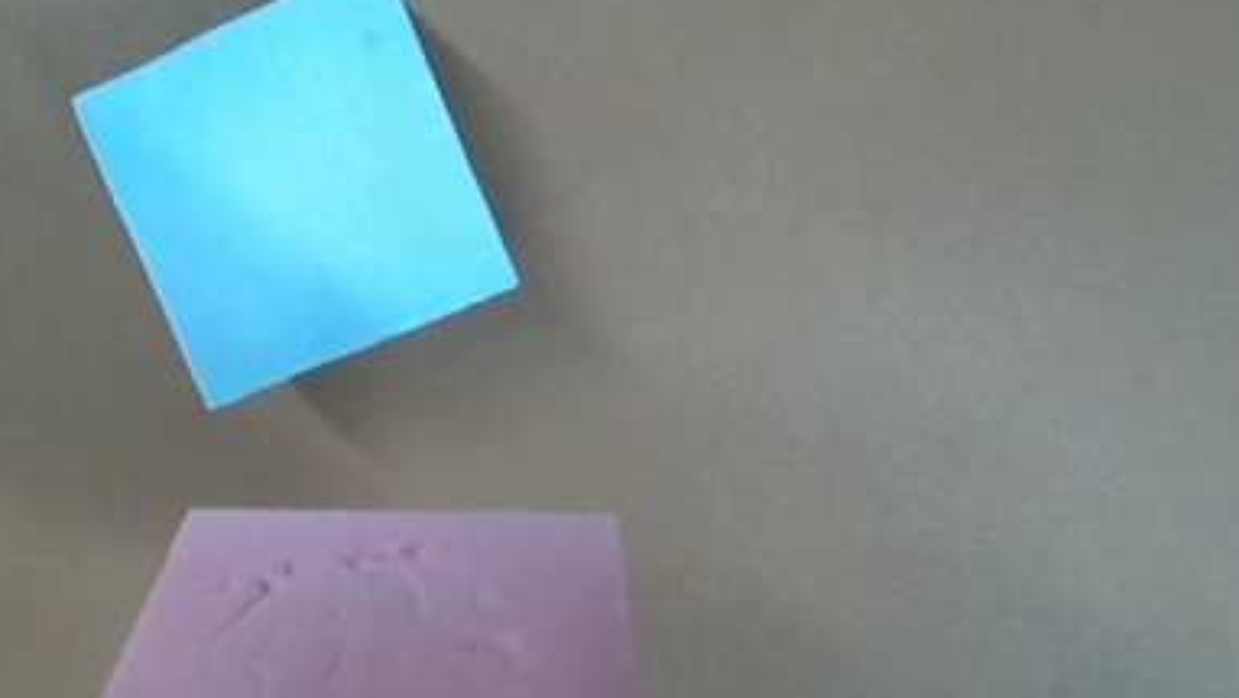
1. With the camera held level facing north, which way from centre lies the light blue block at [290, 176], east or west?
West
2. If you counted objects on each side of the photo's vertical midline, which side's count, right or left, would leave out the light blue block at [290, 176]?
Right
